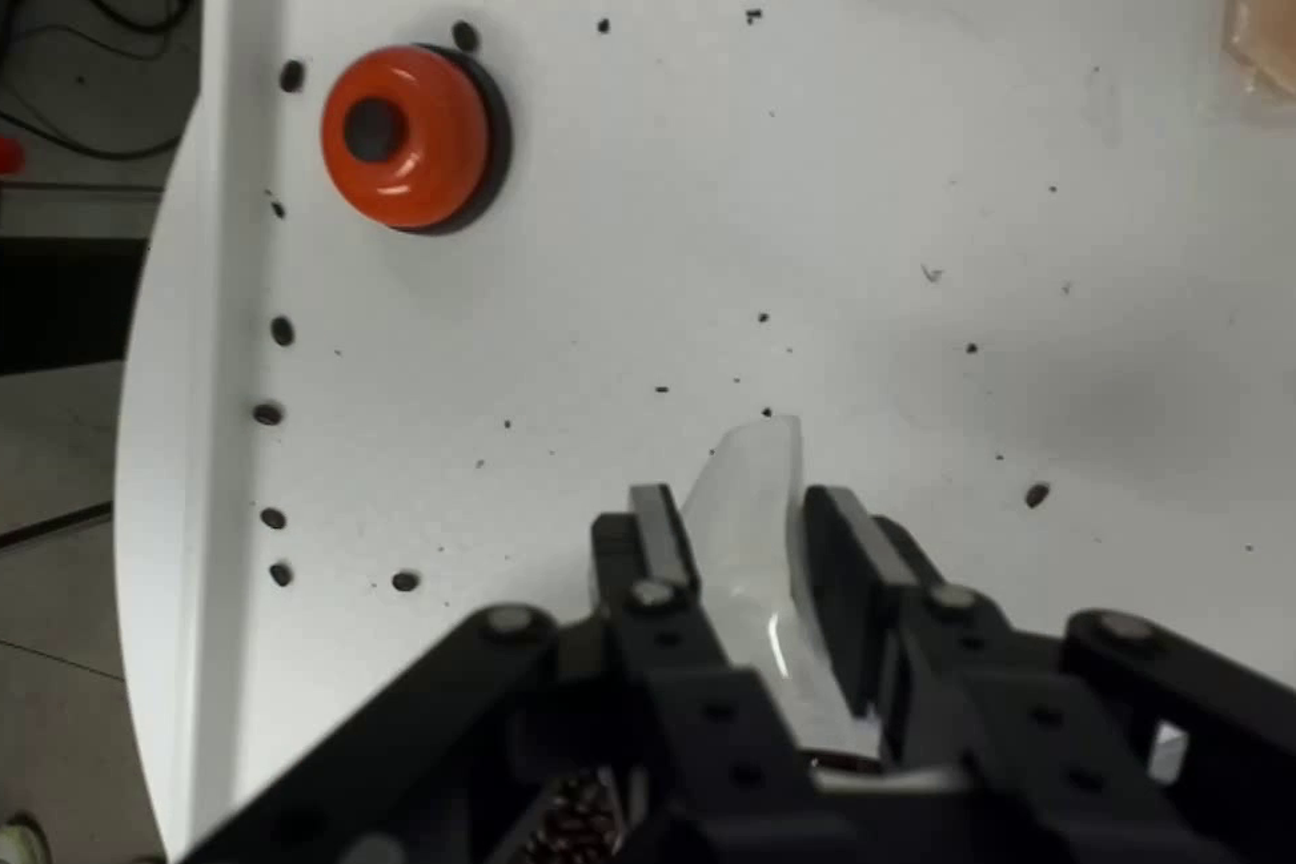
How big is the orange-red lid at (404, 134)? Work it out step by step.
Actual size ≈ 6.4 cm
Endpoints: (404, 45), (404, 228)
Apparent size = 228 − 45 = 183 px
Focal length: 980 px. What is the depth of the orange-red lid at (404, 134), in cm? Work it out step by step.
Distance = focal length × actual size / apparent size = 980 × 6.4 / 183 = 34.3 cm
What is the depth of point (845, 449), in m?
0.352
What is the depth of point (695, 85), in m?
0.345
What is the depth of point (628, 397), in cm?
37.7
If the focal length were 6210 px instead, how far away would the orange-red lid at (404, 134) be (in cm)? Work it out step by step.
Distance = focal length × actual size / apparent size = 6210 × 6.4 / 183 = 217.2 cm
